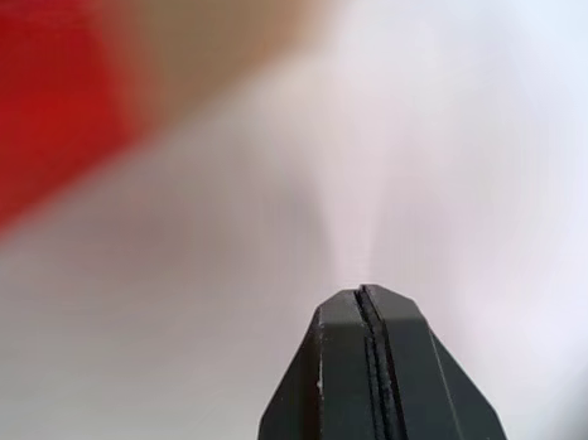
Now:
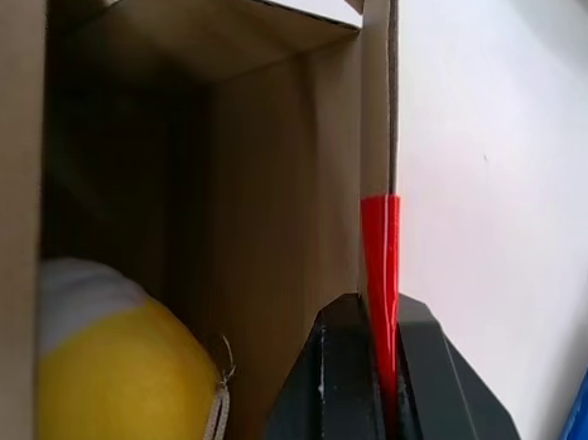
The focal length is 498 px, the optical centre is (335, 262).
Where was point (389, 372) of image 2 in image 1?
on the gripper
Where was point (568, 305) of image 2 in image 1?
out of view
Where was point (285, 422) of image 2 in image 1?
on the gripper
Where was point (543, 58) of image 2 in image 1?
out of view
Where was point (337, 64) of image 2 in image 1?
out of view
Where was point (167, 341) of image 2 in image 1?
out of view
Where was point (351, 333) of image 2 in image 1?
on the gripper
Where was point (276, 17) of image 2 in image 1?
out of view
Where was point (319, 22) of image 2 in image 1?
out of view
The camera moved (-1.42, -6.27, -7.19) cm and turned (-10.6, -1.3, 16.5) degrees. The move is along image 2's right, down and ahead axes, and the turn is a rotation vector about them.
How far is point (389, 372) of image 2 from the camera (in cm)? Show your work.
In image 1: it moves with the camera, so can't triangulate
Depth ≈ 6.6 cm
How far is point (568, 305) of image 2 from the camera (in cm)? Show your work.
In image 1: out of view, so can't triangulate
Depth ≈ 20.5 cm
